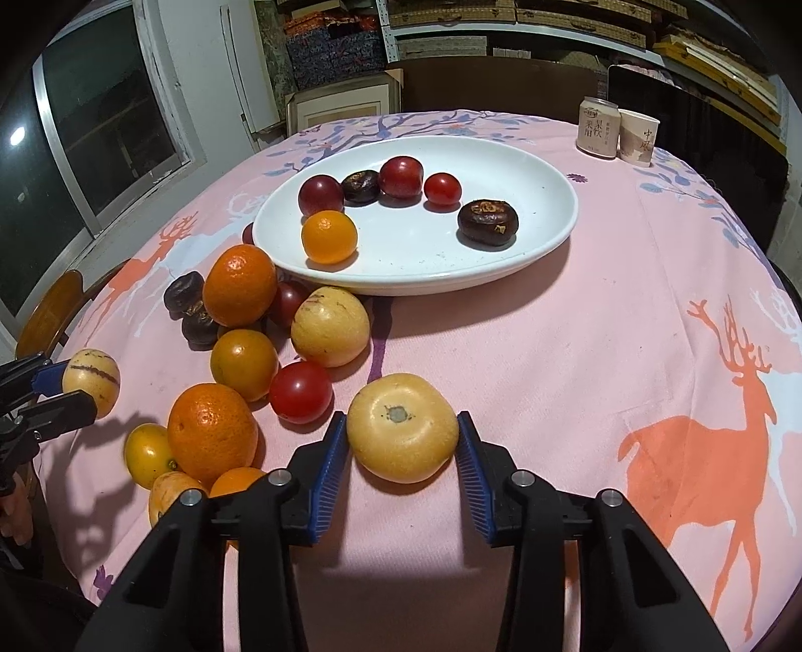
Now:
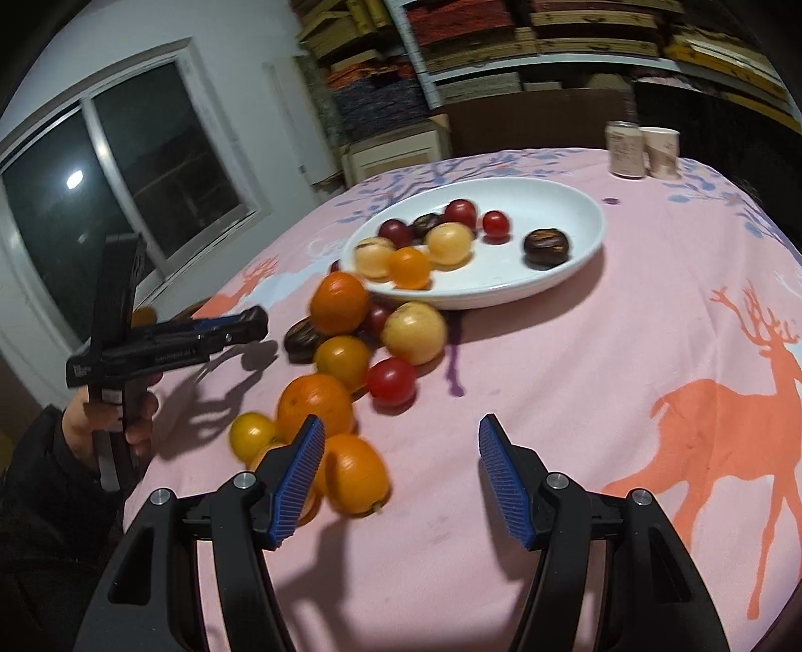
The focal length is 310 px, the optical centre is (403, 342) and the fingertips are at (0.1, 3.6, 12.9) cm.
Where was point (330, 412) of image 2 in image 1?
[224, 439]
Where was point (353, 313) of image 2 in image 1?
[256, 299]
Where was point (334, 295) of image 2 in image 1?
[231, 278]
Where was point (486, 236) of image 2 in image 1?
[429, 202]
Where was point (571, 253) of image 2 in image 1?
[519, 235]
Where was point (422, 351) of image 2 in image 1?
[338, 353]
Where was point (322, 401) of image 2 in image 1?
[215, 425]
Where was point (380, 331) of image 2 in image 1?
[290, 322]
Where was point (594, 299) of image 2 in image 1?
[554, 295]
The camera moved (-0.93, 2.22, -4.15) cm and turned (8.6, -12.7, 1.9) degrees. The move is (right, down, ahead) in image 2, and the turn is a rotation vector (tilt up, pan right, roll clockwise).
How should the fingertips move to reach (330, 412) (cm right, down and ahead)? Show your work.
Match in image 1: (224, 439)
Lens distortion: too large to triangulate
Depth ≈ 15.8 cm
Right of the camera ≈ -3.9 cm
Down from the camera ≈ 3.7 cm
Offset = (right, down, depth) - fingertips = (-3.9, 3.7, 15.8) - (0.1, 3.6, 12.9) = (-4.0, 0.1, 2.9) cm
Would closing now pinch that exact spot? no
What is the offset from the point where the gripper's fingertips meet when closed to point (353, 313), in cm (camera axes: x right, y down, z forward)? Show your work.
Match in image 1: (256, 299)
Lens distortion: small
Without the rotation = (256, 299) rotated by (-8.6, 12.7, -1.9) degrees = (334, 351)
Disparity in y = 351 - 313 = 38 px
Pixels from centre = 351 - 342 = 9 px
Depth = (focal length * move down - pixels from centre * move ahead) / disparity = (310 * 2.22 - 9 * (-4.15)) / 38 = (688.2 - (-37.35)) / 38 = 725.55 / 38 = 19.1 cm
Right of the camera = (x - centre x) * depth / focal length = (353 - 403) * 19.1 / 310 = -3.1 cm
Down from the camera = (y - centre y) * depth / focal length = (313 - 342) * 19.1 / 310 = -1.8 cm
Offset = (right, down, depth) - fingertips = (-3.1, -1.8, 19.1) - (0.1, 3.6, 12.9) = (-3.2, -5.4, 6.2) cm
Would closing now pinch that exact spot? no
